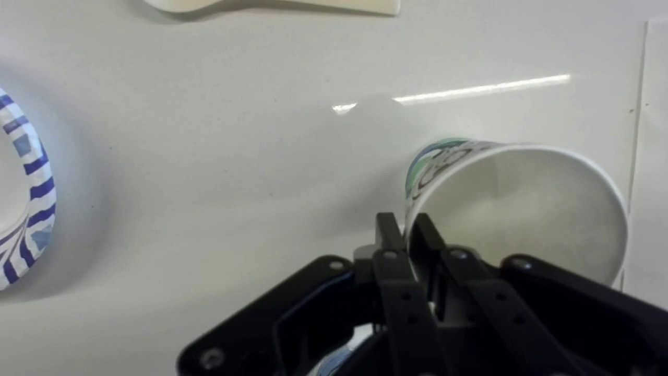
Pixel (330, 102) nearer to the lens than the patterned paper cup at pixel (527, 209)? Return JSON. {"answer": false}
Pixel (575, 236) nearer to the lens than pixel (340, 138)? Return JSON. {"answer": true}
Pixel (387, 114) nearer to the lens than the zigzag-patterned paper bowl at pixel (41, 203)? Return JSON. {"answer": false}
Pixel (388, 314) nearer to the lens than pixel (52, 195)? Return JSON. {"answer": true}
